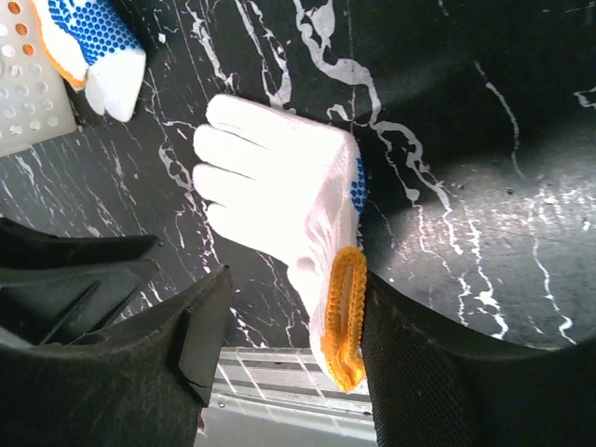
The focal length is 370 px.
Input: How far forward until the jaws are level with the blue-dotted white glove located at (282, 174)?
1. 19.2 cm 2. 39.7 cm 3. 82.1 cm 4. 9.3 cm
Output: 4. 9.3 cm
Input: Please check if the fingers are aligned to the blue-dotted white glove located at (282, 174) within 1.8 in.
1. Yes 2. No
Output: 1. Yes
